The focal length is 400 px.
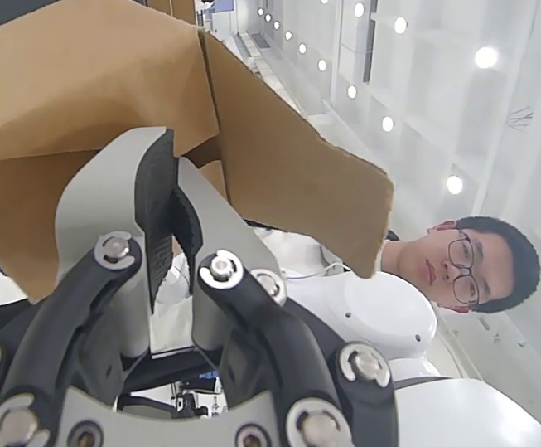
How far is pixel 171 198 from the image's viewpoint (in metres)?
0.118

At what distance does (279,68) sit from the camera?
7.504m

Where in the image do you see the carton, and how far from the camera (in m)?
[49, 96], 0.107 m

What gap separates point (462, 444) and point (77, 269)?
34.1 centimetres

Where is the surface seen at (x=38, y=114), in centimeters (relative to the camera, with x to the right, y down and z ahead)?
(-7.0, -3.2, 10.6)

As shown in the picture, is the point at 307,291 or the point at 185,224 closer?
the point at 185,224

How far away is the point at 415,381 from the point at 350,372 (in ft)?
1.238

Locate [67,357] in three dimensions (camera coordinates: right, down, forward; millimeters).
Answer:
(-36, 25, 68)

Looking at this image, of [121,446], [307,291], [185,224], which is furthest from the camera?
[307,291]

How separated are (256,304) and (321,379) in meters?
0.018

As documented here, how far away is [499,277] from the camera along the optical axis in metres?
0.851

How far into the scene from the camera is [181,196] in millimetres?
114

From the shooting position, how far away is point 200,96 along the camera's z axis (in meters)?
0.139

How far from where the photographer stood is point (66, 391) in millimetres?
64

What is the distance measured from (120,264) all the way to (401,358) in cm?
44.6

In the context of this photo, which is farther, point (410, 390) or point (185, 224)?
point (410, 390)

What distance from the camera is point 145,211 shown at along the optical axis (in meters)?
0.101

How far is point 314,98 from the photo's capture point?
7452mm
